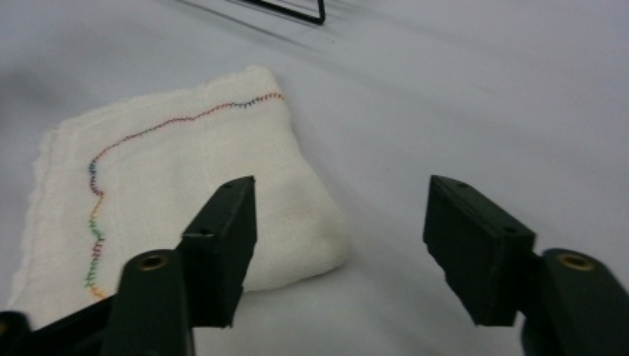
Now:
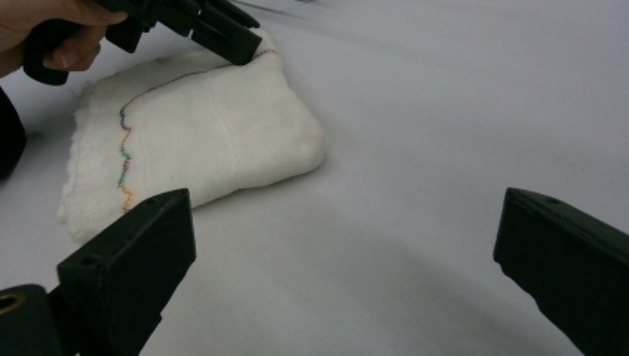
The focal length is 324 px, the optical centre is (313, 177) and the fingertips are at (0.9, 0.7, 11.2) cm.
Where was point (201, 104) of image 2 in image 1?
[191, 168]
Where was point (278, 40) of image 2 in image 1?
[283, 79]
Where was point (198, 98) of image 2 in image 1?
[187, 159]
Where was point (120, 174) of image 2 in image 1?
[90, 264]
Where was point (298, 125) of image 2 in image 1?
[318, 217]
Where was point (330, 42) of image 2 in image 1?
[344, 83]
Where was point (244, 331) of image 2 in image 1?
out of view
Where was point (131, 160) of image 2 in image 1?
[103, 243]
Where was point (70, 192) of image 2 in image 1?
[22, 289]
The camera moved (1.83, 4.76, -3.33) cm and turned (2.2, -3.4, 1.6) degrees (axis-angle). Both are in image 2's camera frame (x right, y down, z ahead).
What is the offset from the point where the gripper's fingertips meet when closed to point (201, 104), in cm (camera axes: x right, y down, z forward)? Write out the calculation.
In image 1: (191, 168)
Lens distortion: small
With the camera's turn undone = (191, 168) rotated by (-2.2, 3.4, -1.6) degrees = (212, 184)
Shift in y = 184 − 104 = 80 px
Pixels from centre = 184 − 177 = 7 px
Depth = (focal length × move down − pixels from centre × move ahead) ÷ shift = (324 × 4.76 − 7 × (-3.33)) ÷ 80 = (1542.24 − (-23.31)) ÷ 80 = 1565.55 ÷ 80 = 19.6 cm
Right of the camera = (x − centre x) × depth ÷ focal length = (201 − 313) × 19.6 ÷ 324 = -6.8 cm
Down from the camera = (y − centre y) × depth ÷ focal length = (104 − 177) × 19.6 ÷ 324 = -4.4 cm
From the fingertips = (right, down, depth) − fingertips = (-6.8, -4.4, 19.6) − (0.9, 0.7, 11.2) = (-7.7, -5.1, 8.4) cm
Would the fingertips close on that exact spot? no
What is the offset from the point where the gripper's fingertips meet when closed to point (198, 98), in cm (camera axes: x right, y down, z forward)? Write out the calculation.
In image 1: (187, 159)
Lens distortion: small
With the camera's turn undone = (187, 159) rotated by (-2.2, 3.4, -1.6) degrees = (209, 175)
Shift in y = 175 − 98 = 77 px
Pixels from centre = 175 − 177 = -2 px
Depth = (focal length × move down − pixels from centre × move ahead) ÷ shift = (324 × 4.76 − (-2) × (-3.33)) ÷ 77 = (1542.24 − 6.66) ÷ 77 = 1535.58 ÷ 77 = 19.9 cm
Right of the camera = (x − centre x) × depth ÷ focal length = (198 − 313) × 19.9 ÷ 324 = -7.1 cm
Down from the camera = (y − centre y) × depth ÷ focal length = (98 − 177) × 19.9 ÷ 324 = -4.9 cm
From the fingertips = (right, down, depth) − fingertips = (-7.1, -4.9, 19.9) − (0.9, 0.7, 11.2) = (-8.0, -5.6, 8.7) cm
Would the fingertips close on that exact spot? no
